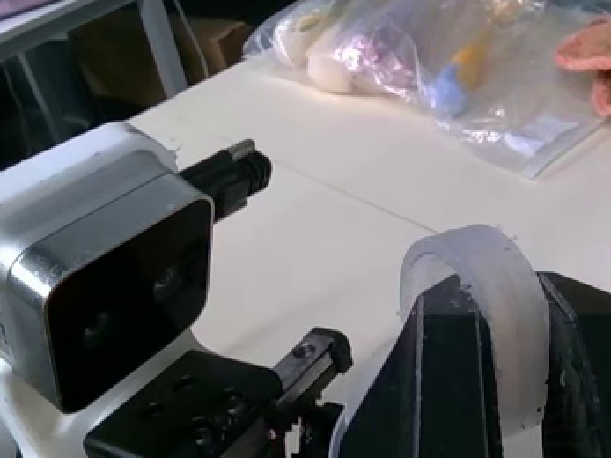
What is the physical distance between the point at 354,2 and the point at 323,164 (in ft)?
0.72

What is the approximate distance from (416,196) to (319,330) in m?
0.35

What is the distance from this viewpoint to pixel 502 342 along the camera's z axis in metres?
0.08

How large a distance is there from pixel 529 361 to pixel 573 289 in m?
0.01

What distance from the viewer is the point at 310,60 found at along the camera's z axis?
0.69 meters

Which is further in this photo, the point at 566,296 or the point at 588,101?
the point at 588,101

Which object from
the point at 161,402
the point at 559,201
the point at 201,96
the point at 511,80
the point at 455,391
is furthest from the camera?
the point at 201,96

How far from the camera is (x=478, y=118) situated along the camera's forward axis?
577 mm

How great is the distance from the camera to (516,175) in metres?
0.52

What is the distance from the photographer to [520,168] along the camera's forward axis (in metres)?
0.53

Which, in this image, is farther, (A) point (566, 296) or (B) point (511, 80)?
(B) point (511, 80)

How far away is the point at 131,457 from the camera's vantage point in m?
0.15

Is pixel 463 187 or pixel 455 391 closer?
pixel 455 391

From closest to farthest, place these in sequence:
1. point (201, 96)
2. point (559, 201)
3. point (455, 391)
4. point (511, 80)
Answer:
1. point (455, 391)
2. point (559, 201)
3. point (511, 80)
4. point (201, 96)

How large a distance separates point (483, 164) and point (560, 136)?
0.07 meters

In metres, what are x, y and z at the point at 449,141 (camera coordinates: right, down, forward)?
(0.122, -0.073, 0.579)

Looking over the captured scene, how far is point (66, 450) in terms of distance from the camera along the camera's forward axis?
6.10 inches

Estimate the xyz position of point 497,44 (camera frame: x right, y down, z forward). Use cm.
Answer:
(17.8, -17.1, 63.6)

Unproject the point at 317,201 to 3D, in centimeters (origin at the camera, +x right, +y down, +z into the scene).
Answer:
(1.1, -2.2, 55.6)

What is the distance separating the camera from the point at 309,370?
18.3 centimetres

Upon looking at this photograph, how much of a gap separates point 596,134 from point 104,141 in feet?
1.60

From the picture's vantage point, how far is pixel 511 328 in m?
0.08

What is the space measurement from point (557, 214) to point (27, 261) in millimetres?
412
